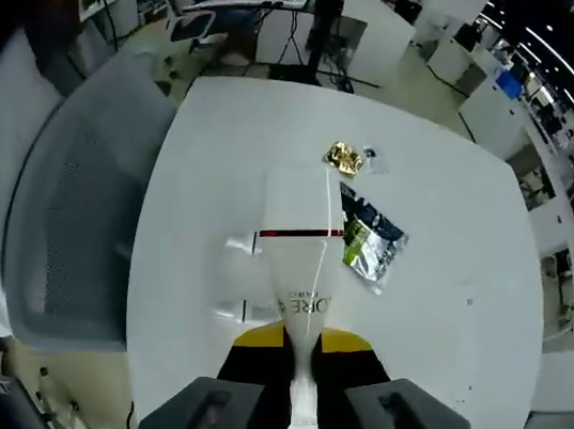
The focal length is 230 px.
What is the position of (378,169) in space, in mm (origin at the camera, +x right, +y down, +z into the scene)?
(169, -87, 390)

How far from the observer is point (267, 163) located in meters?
0.354

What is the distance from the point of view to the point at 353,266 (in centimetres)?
30.6

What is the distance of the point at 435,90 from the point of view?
214.8cm

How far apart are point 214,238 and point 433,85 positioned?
3.307 metres

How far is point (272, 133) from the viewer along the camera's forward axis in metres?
0.382

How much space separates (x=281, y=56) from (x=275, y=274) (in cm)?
194.7

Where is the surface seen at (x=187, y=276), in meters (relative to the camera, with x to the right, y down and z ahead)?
(-0.131, 0.080, 0.268)

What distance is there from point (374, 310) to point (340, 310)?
55 millimetres

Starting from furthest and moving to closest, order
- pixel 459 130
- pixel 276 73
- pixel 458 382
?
pixel 459 130 > pixel 276 73 > pixel 458 382

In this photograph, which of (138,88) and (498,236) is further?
(498,236)

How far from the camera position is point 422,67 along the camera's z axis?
7.912ft

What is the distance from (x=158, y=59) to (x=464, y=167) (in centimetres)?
248.5

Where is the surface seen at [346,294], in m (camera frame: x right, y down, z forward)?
(0.082, 0.110, 0.291)

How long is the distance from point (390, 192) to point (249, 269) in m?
0.274

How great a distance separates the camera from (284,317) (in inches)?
3.64

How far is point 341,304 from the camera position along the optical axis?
28.4 centimetres

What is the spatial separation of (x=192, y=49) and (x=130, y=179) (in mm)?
1747

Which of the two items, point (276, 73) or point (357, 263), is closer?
point (357, 263)

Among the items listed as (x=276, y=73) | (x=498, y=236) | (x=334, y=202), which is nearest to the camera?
(x=334, y=202)

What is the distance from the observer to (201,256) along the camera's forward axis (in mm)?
282

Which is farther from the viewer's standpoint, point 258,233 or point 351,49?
point 351,49

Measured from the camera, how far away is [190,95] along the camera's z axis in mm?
398
